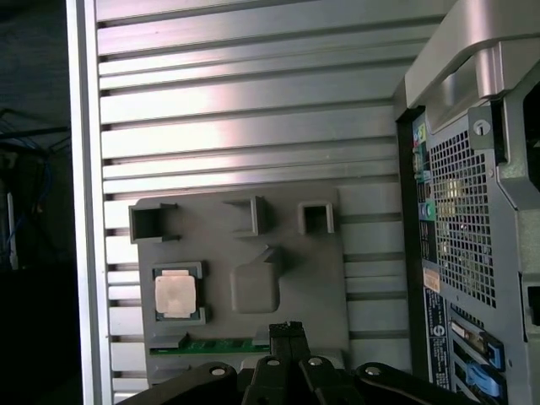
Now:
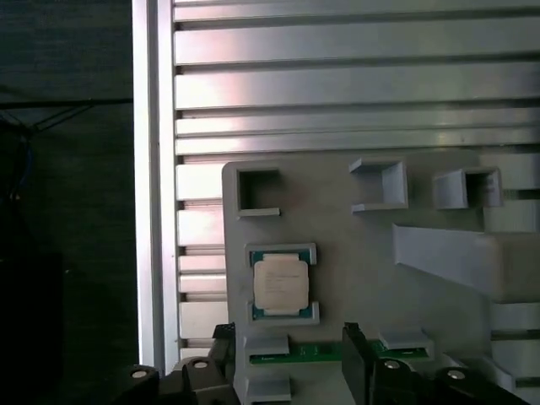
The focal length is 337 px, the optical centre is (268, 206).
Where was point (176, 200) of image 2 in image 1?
[105, 229]
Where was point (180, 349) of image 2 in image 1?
[111, 343]
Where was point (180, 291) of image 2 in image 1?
[110, 298]
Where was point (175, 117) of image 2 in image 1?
[103, 165]
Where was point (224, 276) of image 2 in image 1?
[139, 287]
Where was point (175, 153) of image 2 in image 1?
[103, 193]
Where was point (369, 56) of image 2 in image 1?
[249, 108]
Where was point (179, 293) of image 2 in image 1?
[109, 300]
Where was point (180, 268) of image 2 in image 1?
[109, 281]
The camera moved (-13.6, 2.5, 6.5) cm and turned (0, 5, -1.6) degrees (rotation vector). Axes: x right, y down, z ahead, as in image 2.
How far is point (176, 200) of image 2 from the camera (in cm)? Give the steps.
In image 1: (105, 229)
Lens distortion: small
With the camera's turn undone = (105, 229) rotated by (0, -5, 1.6) degrees = (66, 225)
Shift in x = 66 - 176 = -110 px
Pixels from centre = 66 - 268 = -202 px
Depth = (focal length · move right - pixels from centre · move ahead) / shift = (337 · (-13.6) - (-202) · 6.5) / (-110) = (-4583.2 - (-1313)) / (-110) = -3270.2 / (-110) = 29.7 cm
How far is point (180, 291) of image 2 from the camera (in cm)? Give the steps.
In image 1: (110, 298)
Lens distortion: small
With the camera's turn undone = (110, 298) rotated by (0, -5, 1.6) degrees = (70, 297)
Shift in x = 70 - 180 = -110 px
Pixels from centre = 70 - 268 = -198 px
Depth = (focal length · move right - pixels from centre · move ahead) / shift = (337 · (-13.6) - (-198) · 6.5) / (-110) = (-4583.2 - (-1287)) / (-110) = -3296.2 / (-110) = 30.0 cm
